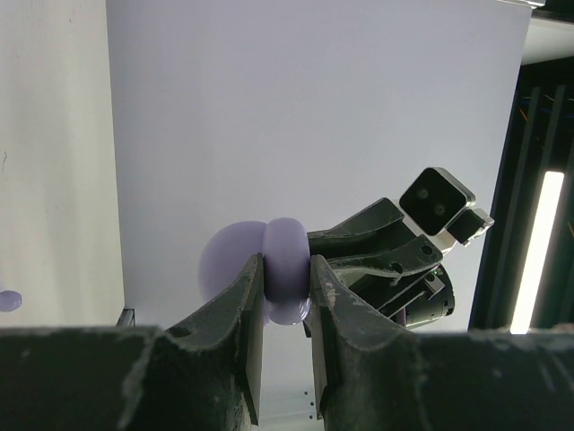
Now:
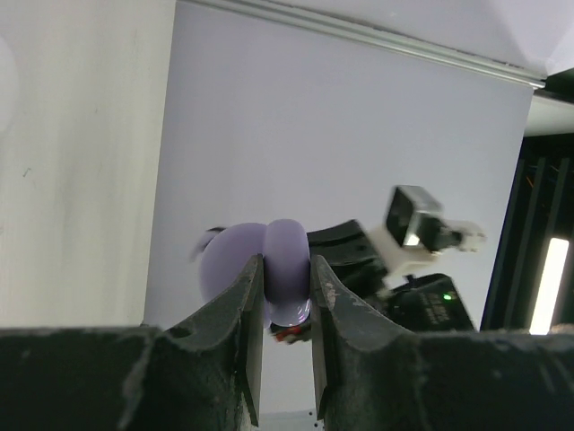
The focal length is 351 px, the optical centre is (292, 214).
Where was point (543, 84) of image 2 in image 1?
[543, 3]
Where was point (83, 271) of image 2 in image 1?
[5, 288]
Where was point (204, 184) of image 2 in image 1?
[171, 153]
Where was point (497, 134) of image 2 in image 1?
[491, 66]
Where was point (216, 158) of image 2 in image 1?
[180, 122]
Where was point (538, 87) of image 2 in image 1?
[537, 6]
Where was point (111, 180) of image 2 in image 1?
[32, 170]
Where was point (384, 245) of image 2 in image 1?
moved
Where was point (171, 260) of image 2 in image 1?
[147, 239]
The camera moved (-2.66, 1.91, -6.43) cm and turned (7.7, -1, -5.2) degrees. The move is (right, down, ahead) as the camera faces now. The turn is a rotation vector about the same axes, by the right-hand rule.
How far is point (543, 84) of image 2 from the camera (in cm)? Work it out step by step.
Match in image 1: (543, 3)
Lens distortion: small
Without the rotation = (543, 3) rotated by (-7.7, 1, 5.2) degrees = (551, 82)
Shift in x = 551 − 543 = 8 px, too small to triangulate
Depth by eye ≈ 91.9 cm
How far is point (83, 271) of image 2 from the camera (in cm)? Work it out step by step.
Match in image 1: (5, 288)
Lens distortion: small
Without the rotation = (5, 288) rotated by (-7.7, 1, 5.2) degrees = (-2, 310)
Shift in x = -2 − 83 = -85 px
Pixels from centre = -2 − 292 = -294 px
Depth = (focal length × move right − pixels from centre × move ahead) / shift = (351 × (-2.66) − (-294) × (-6.43)) / (-85) = (-933.66 − 1890.42) / (-85) = -2824.08 / (-85) = 33.2 cm
